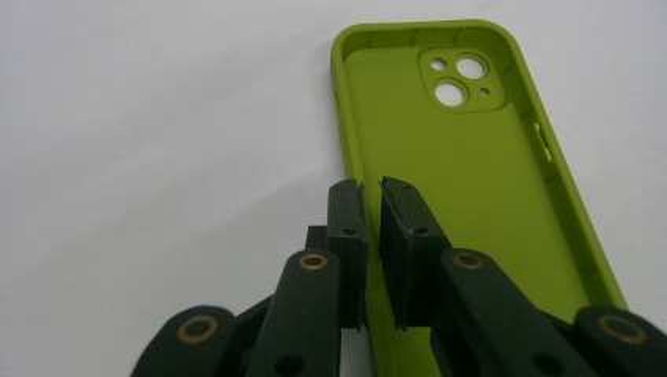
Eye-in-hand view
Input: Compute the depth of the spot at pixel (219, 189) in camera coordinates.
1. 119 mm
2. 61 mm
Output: 1
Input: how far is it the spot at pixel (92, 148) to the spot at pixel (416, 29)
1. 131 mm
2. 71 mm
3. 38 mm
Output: 1
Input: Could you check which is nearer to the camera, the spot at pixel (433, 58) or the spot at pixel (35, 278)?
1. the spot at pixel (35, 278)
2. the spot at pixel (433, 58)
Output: 1
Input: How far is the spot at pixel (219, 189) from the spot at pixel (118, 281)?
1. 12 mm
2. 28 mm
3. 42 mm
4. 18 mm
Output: 3
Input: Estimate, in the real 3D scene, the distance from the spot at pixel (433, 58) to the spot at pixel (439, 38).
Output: 8 mm
